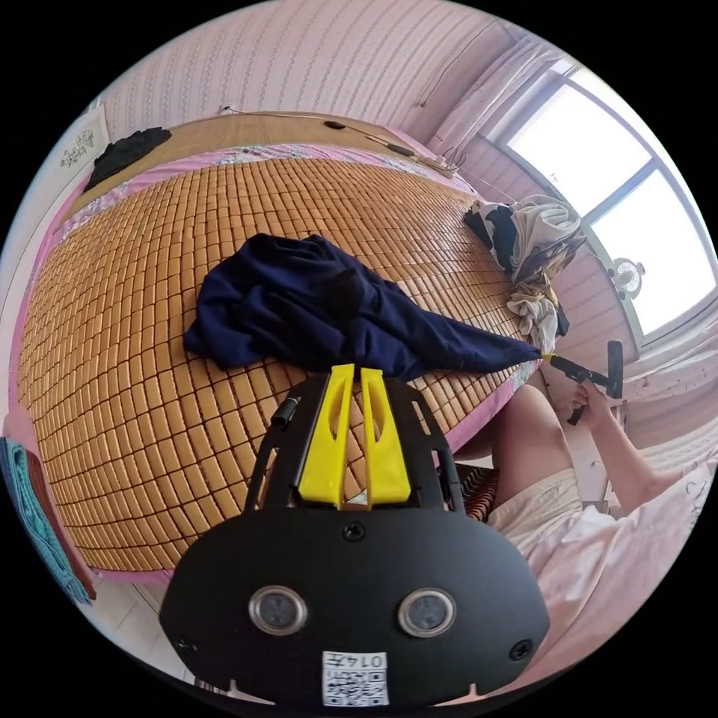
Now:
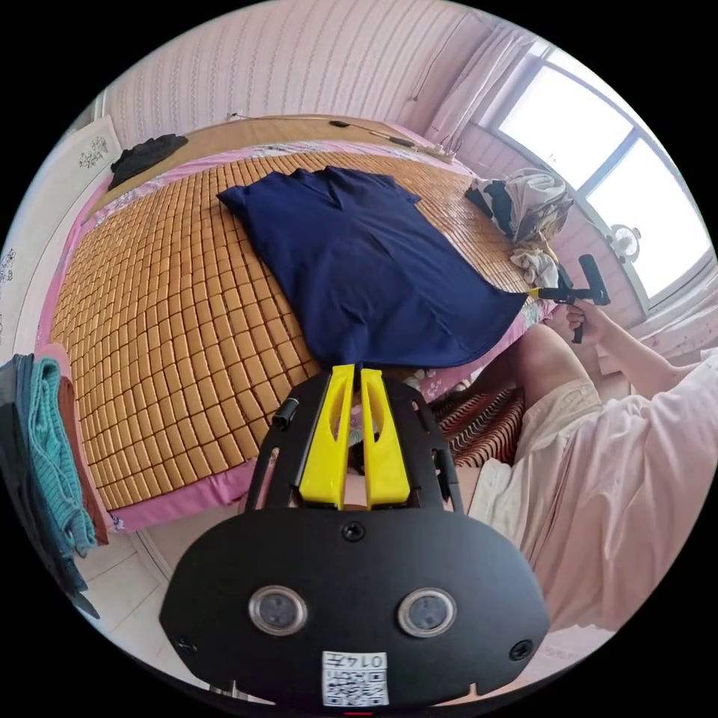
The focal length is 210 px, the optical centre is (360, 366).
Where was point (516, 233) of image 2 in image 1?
[516, 271]
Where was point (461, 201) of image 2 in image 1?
[458, 226]
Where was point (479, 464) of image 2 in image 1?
hidden
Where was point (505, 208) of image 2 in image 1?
[508, 240]
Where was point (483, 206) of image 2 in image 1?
[483, 234]
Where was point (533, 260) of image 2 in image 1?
[533, 308]
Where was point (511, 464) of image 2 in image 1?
hidden
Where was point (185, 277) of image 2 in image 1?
[114, 347]
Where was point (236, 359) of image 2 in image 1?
[164, 466]
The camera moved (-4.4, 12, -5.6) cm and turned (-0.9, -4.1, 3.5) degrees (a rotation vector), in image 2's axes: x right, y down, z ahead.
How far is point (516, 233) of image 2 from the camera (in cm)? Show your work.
In image 1: (516, 271)
Lens distortion: too large to triangulate
Depth by eye ≈ 47.7 cm
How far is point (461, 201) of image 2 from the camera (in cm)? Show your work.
In image 1: (458, 226)
Lens distortion: too large to triangulate
Depth by eye ≈ 53.2 cm
